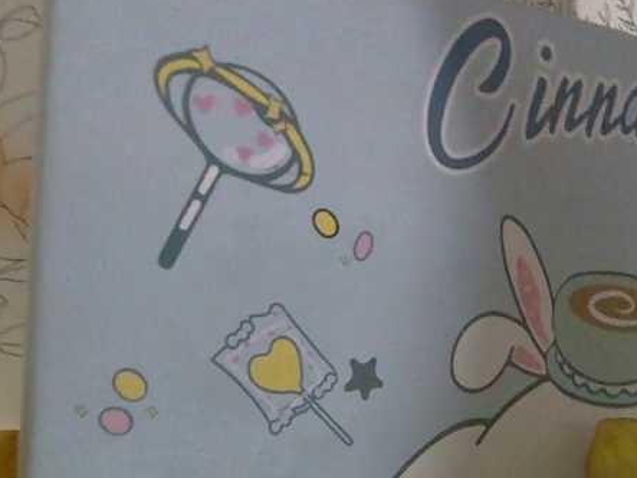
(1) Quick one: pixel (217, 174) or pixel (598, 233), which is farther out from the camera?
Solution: pixel (598, 233)
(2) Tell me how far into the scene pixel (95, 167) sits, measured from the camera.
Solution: 2.5 inches
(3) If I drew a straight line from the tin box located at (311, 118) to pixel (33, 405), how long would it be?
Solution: 1.9 inches
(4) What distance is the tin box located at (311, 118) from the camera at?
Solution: 2.8 inches
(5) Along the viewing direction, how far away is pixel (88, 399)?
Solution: 2.6 inches
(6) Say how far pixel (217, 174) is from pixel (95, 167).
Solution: 0.6 inches
